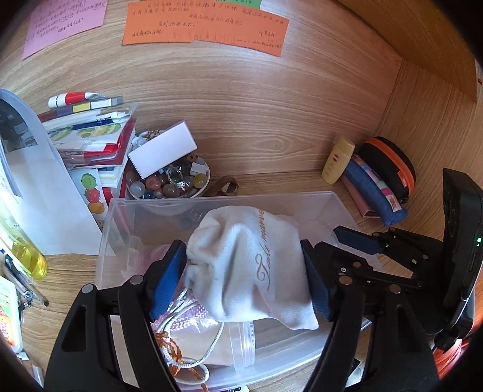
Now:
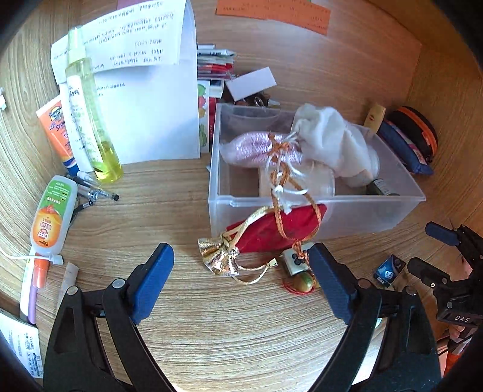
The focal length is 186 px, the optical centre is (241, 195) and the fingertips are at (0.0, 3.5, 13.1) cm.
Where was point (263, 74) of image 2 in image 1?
[177, 137]
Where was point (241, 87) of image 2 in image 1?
[149, 160]
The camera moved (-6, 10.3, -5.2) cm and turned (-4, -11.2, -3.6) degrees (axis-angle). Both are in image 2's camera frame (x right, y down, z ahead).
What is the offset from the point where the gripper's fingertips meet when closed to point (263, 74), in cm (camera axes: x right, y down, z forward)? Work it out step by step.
Same point in image 1: (177, 137)
Lens distortion: too large to triangulate
Depth ≈ 23.2 cm
Right of the camera ≈ 3.2 cm
Down from the camera ≈ -17.9 cm
From the fingertips = (right, down, depth) − fingertips = (3.2, -17.9, 23.2) − (0.0, 3.5, 13.1) = (3.2, -21.4, 10.1) cm
Is that point where the fingertips would close? no
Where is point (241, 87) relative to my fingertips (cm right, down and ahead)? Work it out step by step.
Same point in image 1: (149, 160)
Lens distortion: too large to triangulate
Depth ≈ 24.1 cm
Right of the camera ≈ 0.0 cm
Down from the camera ≈ -15.9 cm
From the fingertips = (right, down, depth) − fingertips = (0.0, -15.9, 24.1) − (0.0, 3.5, 13.1) = (0.0, -19.4, 11.0) cm
Is that point where the fingertips would close? no
